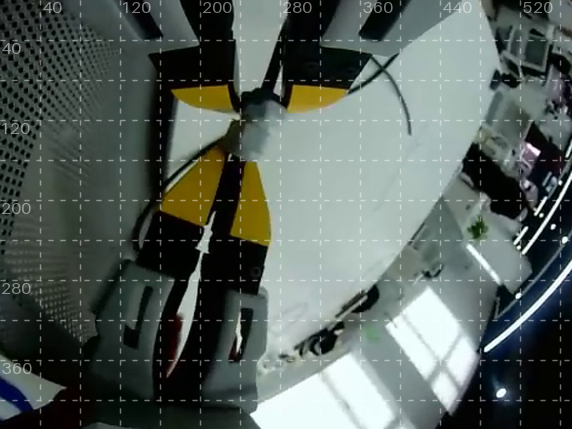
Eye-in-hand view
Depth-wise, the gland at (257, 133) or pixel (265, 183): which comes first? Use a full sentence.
Between the gland at (257, 133) and pixel (265, 183), the one more in the foreground is the gland at (257, 133).

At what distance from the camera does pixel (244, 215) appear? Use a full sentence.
From where the picture was taken, pixel (244, 215) is about 0.12 m away.

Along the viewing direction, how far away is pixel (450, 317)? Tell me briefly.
The z-distance from the camera to pixel (450, 317) is 3.46 m.

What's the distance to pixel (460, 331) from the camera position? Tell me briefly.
Looking through the camera, pixel (460, 331) is about 3.31 m away.

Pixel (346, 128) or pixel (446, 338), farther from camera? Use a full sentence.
Of pixel (346, 128) and pixel (446, 338), the camera is farther from pixel (446, 338).

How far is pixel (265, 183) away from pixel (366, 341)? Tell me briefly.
The estimated distance from pixel (366, 341) to pixel (265, 183) is 2.99 m.

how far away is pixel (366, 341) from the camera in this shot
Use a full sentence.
In this image, the depth of pixel (366, 341) is roughly 2.73 m.

